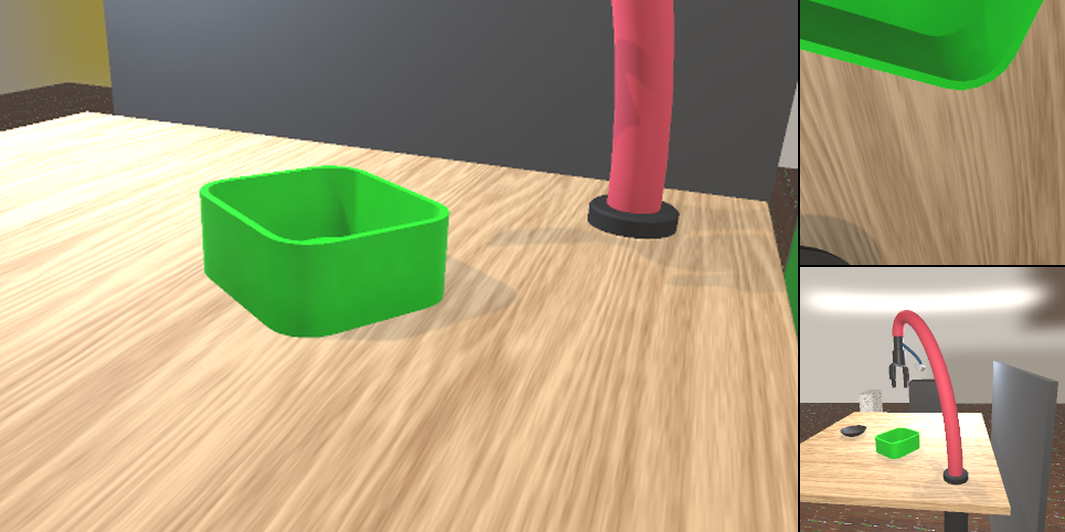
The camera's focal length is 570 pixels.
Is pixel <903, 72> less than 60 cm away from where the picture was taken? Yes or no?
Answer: yes
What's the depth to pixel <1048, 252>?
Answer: Looks like 58.8 cm.
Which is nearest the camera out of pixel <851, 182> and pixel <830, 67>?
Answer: Pixel <830, 67>, by the look of it.
